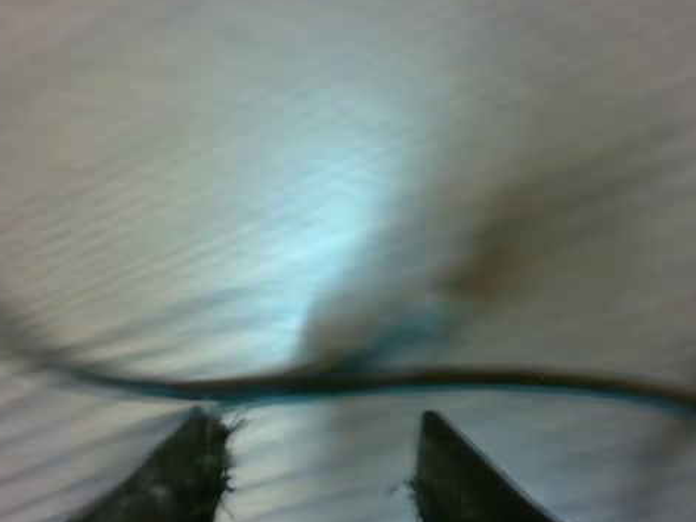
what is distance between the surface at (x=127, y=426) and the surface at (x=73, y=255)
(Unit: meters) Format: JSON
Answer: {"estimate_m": 0.056}
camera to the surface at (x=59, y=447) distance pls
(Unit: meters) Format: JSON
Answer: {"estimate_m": 0.150}
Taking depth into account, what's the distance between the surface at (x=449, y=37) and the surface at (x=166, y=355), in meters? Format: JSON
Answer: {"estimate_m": 0.117}
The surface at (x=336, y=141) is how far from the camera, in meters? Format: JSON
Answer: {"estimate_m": 0.126}
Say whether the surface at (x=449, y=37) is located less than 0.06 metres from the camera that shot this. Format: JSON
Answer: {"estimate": false}
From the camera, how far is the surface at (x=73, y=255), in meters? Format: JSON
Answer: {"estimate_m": 0.141}
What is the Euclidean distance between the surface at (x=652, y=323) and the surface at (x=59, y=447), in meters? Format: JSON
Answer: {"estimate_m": 0.177}
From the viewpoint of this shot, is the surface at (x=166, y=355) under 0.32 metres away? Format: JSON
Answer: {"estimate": true}
